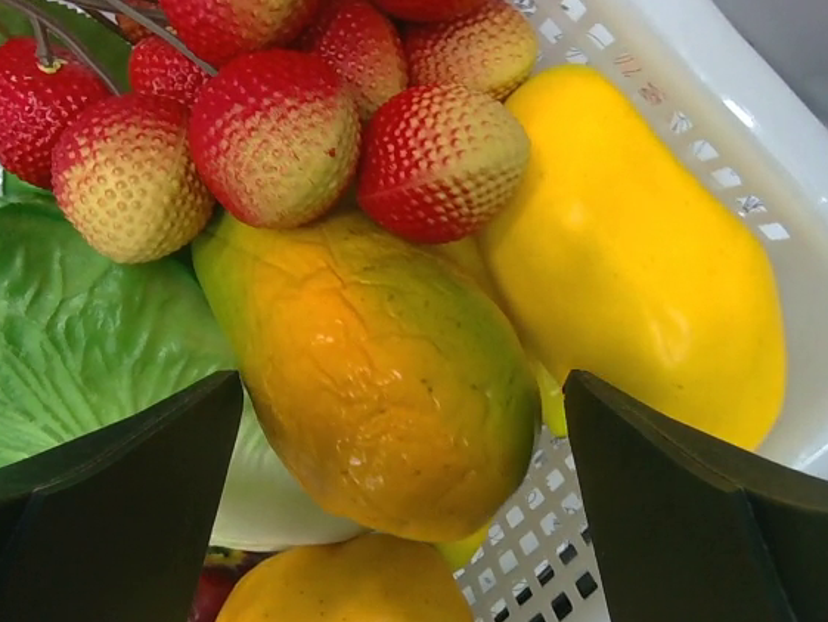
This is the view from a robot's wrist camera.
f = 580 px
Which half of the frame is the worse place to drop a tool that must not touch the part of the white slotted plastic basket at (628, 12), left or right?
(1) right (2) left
(1) right
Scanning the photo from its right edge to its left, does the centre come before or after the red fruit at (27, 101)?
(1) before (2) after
(1) before
